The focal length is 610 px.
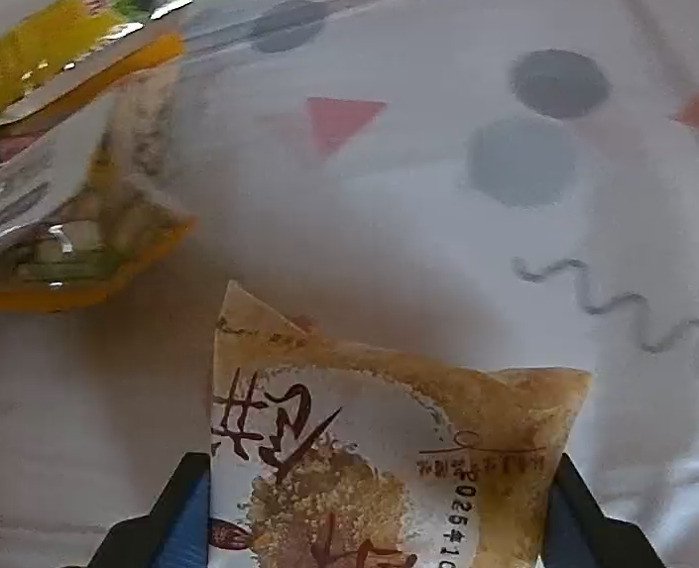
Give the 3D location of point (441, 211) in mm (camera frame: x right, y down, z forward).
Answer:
(27, -21, 176)

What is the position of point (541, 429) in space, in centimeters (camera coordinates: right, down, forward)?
(3.8, 2.9, 11.5)

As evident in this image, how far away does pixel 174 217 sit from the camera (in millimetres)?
173

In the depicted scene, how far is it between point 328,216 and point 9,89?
133 millimetres

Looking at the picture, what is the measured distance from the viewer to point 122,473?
0.164 meters

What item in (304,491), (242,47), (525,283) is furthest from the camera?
(242,47)

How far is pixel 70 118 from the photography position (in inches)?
6.99

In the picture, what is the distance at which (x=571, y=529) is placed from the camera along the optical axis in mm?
98

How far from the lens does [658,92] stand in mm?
176

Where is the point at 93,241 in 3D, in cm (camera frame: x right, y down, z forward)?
(-7.3, -1.2, 16.3)

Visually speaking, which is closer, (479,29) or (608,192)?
(608,192)

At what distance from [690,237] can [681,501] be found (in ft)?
0.244

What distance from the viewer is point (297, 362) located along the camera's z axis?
0.127m

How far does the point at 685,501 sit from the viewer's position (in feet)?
0.416

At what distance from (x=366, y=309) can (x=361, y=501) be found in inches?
2.51

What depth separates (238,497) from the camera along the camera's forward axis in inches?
4.65

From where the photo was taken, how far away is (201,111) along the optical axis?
0.708 ft

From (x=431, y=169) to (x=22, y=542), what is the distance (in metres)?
0.177

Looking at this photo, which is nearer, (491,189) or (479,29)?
(491,189)

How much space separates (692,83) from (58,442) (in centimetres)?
24.0

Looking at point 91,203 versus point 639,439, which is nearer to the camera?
point 639,439

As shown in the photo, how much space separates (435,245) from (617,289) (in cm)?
5.3

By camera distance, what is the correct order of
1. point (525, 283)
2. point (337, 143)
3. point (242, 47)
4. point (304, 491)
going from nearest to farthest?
point (304, 491) < point (525, 283) < point (337, 143) < point (242, 47)
